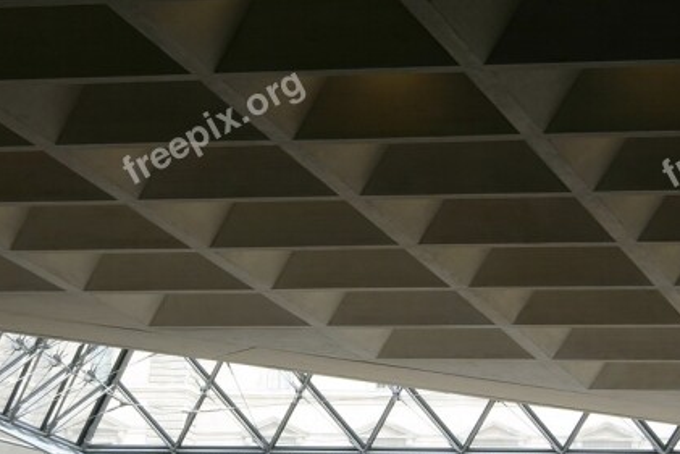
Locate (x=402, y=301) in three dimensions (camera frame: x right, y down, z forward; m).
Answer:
(1.09, 1.28, 28.97)

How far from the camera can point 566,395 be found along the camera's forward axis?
116 ft

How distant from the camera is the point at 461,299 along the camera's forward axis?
28476 millimetres

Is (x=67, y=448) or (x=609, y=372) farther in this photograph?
(x=67, y=448)

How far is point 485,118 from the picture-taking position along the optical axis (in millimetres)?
18843

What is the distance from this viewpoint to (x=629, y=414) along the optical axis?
37.6 m

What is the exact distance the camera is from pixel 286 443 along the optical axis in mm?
59918

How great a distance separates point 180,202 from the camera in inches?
868

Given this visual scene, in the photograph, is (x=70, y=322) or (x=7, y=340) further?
(x=7, y=340)

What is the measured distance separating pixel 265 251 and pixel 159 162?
16.0 ft

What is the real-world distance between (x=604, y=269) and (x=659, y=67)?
7851 mm

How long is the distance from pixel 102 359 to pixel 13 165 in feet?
126

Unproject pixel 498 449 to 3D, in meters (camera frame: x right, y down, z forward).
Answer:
(5.43, 7.66, 57.88)

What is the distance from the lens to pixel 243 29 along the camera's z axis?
17.1 metres

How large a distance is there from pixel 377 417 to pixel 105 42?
42.8 m

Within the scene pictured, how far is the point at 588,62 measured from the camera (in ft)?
53.9

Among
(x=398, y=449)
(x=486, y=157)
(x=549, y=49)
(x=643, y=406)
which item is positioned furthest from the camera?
(x=398, y=449)

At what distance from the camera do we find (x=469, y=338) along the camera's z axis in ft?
103

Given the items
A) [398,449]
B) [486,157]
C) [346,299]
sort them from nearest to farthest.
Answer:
[486,157] < [346,299] < [398,449]

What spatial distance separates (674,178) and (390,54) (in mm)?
5683

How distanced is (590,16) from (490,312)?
12138mm

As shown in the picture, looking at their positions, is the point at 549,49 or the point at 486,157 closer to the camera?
the point at 549,49

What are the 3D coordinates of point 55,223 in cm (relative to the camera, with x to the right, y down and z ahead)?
(-425, -5, 2476)
